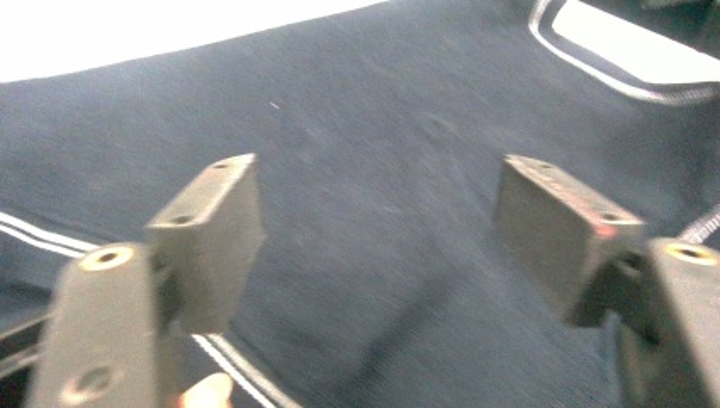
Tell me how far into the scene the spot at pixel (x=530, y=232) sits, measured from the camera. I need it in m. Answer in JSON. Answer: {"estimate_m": 0.094}
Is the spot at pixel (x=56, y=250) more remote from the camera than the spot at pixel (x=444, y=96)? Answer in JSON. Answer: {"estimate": false}
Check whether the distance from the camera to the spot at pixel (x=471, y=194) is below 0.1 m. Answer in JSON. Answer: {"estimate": false}
